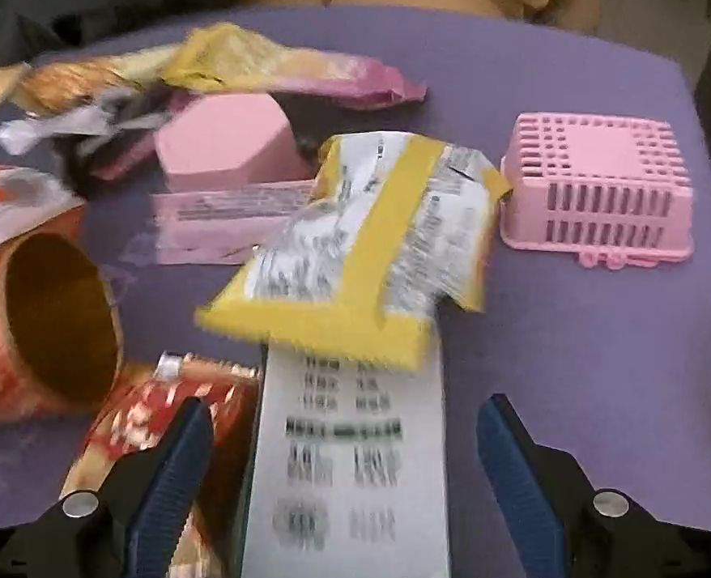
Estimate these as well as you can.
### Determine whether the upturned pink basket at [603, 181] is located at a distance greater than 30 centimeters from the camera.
No

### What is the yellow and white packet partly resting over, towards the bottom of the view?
It is over the end of a white box with printed text.

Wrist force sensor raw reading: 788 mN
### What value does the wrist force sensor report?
The wrist force sensor reports 788 mN.

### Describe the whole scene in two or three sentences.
A purple-blue tabletop is covered with assorted packets and small items, including a yellow and white packet, a red packet and a white box with printed text. A pink plastic basket sits upside down on the right, and an open cylindrical container lies on its side at the left. Two dark gripper fingers reach in from the bottom of the view.

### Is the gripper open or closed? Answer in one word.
Open

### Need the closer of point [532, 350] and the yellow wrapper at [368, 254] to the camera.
yellow wrapper at [368, 254]

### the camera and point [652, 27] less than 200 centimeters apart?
Yes

